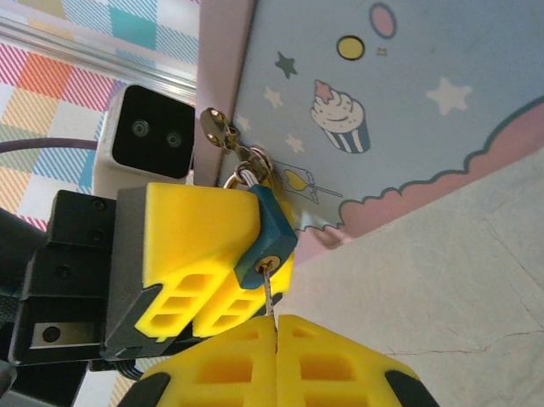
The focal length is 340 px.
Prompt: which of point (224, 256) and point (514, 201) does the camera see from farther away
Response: point (514, 201)

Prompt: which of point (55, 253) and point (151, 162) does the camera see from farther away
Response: point (151, 162)

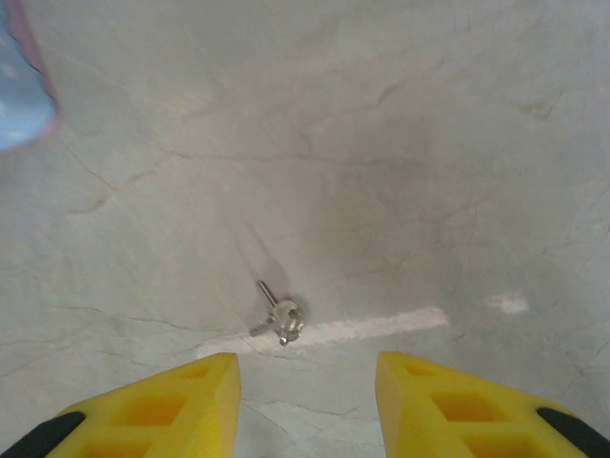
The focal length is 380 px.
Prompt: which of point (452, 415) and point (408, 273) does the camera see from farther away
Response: point (408, 273)

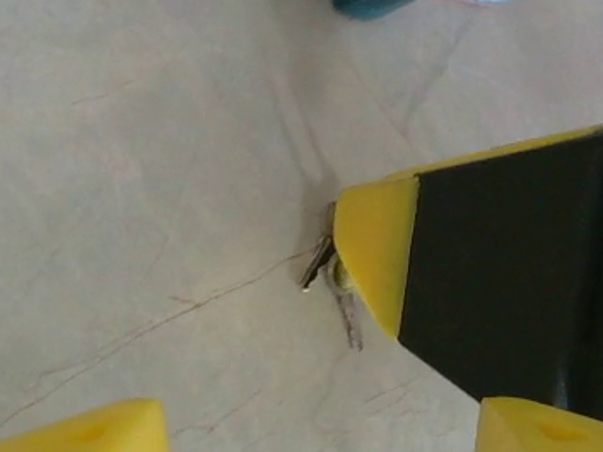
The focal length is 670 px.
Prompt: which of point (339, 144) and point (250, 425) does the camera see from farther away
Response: point (339, 144)

